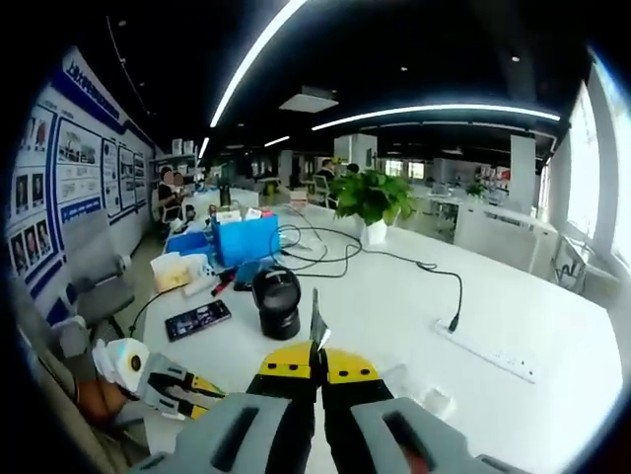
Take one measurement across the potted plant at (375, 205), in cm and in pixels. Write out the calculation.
True size: about 30.7 cm
Edge pixels: (336, 214), (410, 198)
Size in the image = sqrt((410 - 336)^2 + (214 - 198)^2) = 76 px
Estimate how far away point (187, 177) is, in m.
4.330
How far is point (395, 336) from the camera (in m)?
0.379
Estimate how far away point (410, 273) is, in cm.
63.3
